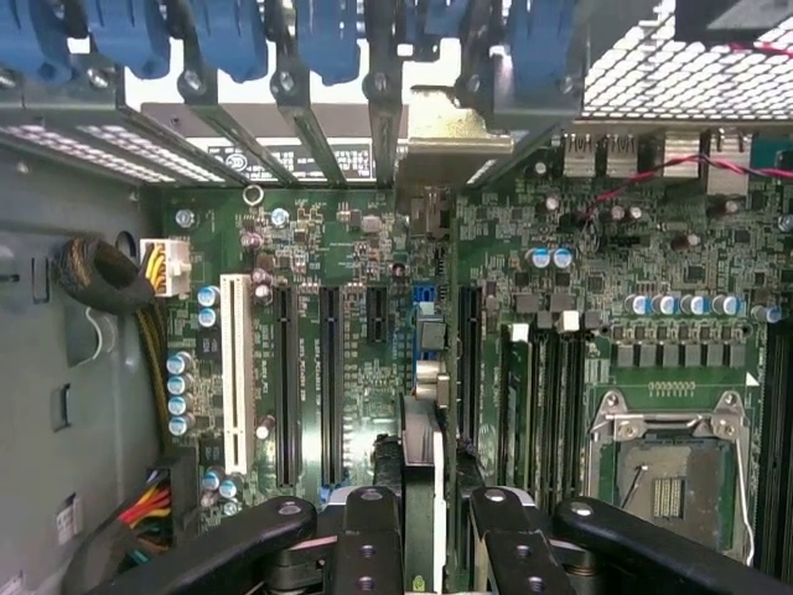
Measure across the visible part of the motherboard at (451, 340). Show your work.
Physical size ≈ 27.3 cm
Endpoints: (168, 323), (764, 360)
Size in pixels = √((764 - 168)² + (360 - 323)²) = 597 px
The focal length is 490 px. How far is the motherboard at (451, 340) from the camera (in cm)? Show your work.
Depth = focal length × physical size / size in pixels = 490 × 27.3 / 597 = 22.4 cm
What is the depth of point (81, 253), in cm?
15.5
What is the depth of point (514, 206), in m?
0.22
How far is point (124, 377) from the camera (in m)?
0.20
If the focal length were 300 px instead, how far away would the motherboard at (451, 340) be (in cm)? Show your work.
Depth = focal length × physical size / size in pixels = 300 × 27.3 / 597 = 13.7 cm
